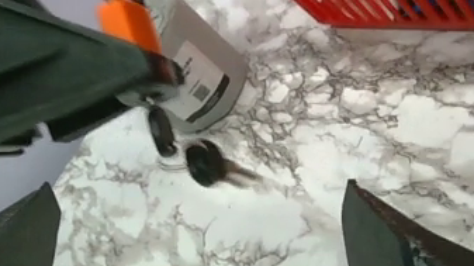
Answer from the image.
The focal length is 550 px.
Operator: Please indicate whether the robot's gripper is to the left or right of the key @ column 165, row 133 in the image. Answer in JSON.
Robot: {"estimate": "right"}
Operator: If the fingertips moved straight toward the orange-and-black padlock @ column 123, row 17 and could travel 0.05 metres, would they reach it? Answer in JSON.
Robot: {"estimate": false}
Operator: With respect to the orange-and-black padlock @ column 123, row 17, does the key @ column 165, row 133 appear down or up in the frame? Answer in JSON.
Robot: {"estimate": "down"}
